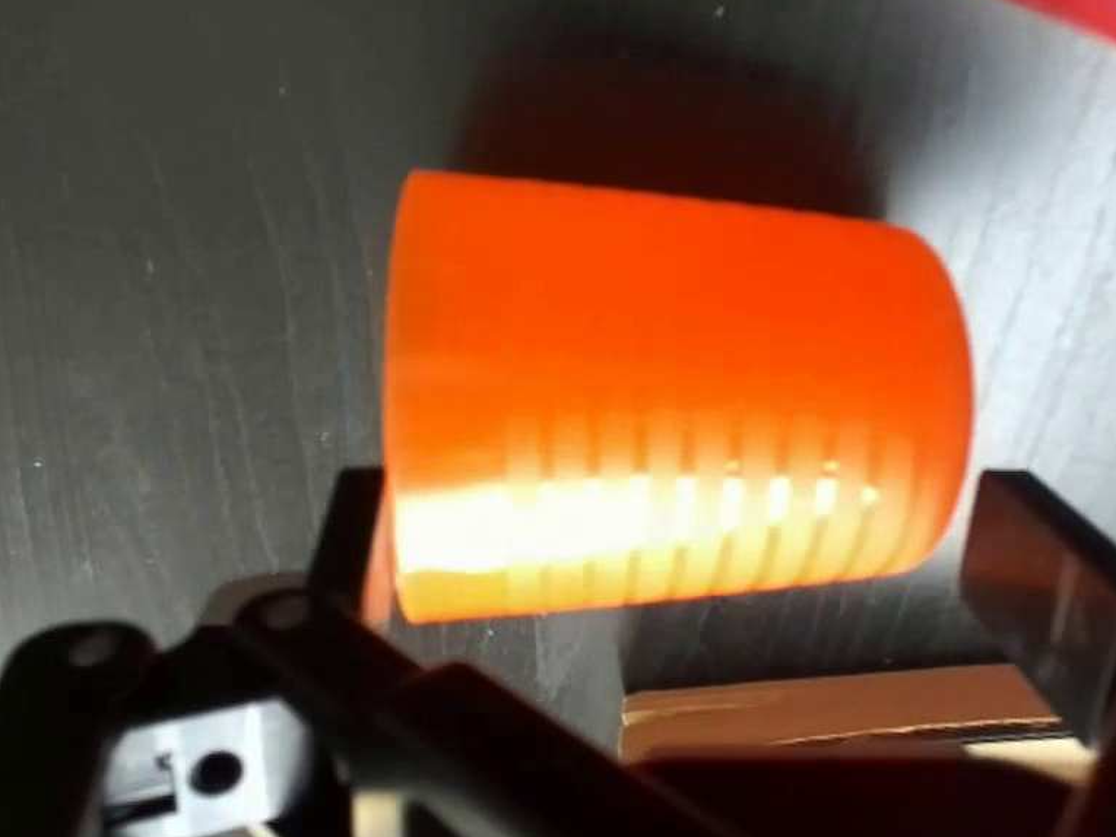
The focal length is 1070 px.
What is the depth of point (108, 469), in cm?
26.7
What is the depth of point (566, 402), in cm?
14.0
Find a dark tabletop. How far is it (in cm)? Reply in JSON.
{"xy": [13, 308], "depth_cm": 24.4}
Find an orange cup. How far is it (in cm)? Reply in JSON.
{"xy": [678, 370], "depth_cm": 14.3}
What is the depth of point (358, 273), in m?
0.222
